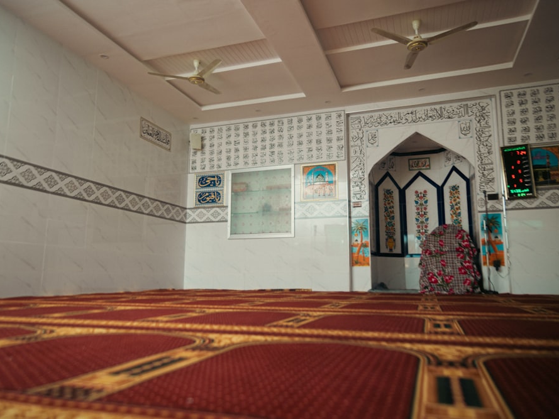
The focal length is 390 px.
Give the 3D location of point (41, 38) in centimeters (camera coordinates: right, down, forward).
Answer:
(-239, -172, 398)

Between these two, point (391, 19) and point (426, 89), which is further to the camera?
point (426, 89)

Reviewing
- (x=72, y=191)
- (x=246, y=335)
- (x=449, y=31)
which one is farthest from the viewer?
(x=72, y=191)

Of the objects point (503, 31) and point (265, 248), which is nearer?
point (503, 31)

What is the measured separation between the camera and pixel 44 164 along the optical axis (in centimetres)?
392

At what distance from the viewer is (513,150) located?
4837mm

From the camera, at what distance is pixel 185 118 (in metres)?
6.15

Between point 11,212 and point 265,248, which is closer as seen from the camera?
point 11,212

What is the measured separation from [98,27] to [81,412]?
14.1 feet

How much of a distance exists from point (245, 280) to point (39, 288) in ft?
8.66

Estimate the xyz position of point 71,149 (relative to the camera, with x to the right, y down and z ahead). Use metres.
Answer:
(-2.22, -0.65, 4.24)

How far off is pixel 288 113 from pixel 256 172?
3.34 ft

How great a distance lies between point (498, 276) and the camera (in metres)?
4.76

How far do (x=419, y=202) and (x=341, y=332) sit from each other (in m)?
5.57

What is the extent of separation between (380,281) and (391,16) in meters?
3.80

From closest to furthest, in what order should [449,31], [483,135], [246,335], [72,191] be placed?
1. [246,335]
2. [449,31]
3. [72,191]
4. [483,135]

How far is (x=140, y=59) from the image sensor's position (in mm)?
4574

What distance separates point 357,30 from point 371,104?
162cm

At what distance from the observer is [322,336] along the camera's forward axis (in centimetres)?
128

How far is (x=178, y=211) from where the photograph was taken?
5.97 meters

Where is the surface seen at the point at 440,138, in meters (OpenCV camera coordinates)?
(2.18, -0.96, 5.27)

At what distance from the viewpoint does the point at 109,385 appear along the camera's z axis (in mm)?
709

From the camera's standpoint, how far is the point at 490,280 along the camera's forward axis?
482 cm
